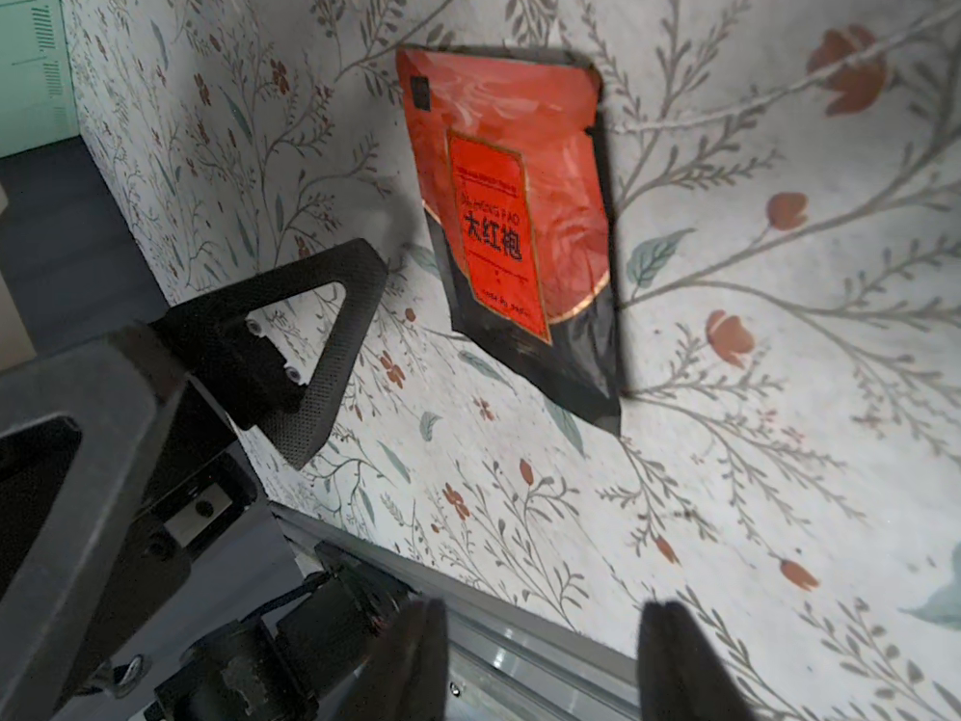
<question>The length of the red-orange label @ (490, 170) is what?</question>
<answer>49mm</answer>
